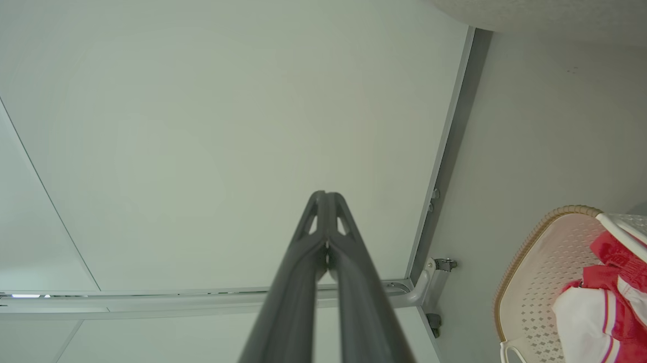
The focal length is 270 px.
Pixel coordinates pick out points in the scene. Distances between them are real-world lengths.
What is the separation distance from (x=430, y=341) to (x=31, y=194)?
1.276 meters

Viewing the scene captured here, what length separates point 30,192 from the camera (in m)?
0.739

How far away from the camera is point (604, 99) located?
42.3 centimetres

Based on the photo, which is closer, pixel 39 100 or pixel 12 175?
pixel 39 100

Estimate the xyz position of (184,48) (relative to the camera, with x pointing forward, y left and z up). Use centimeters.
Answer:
(61.4, 32.4, 31.1)

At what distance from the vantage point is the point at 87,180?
29.49 inches

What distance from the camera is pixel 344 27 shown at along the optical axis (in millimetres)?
626

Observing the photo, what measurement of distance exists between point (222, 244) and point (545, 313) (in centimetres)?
85.2

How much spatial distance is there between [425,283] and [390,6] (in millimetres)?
810

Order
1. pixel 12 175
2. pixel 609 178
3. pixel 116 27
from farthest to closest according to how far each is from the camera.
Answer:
1. pixel 12 175
2. pixel 116 27
3. pixel 609 178

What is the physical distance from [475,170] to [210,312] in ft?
3.039

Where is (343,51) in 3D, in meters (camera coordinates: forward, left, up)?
(0.651, -0.048, 0.316)

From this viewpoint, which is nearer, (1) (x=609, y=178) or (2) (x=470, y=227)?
(1) (x=609, y=178)

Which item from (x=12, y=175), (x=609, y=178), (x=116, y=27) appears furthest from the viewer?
(x=12, y=175)

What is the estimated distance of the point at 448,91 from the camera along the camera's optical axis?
0.718 meters

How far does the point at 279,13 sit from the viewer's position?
0.601 metres

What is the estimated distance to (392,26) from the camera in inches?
24.88

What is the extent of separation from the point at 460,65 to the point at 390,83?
18.3 cm

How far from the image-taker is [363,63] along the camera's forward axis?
2.190ft

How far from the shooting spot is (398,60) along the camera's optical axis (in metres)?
0.671

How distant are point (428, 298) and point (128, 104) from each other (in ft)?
3.718

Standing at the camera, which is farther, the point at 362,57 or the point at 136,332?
the point at 136,332

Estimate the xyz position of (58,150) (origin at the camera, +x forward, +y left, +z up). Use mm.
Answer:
(697, 723, 84)
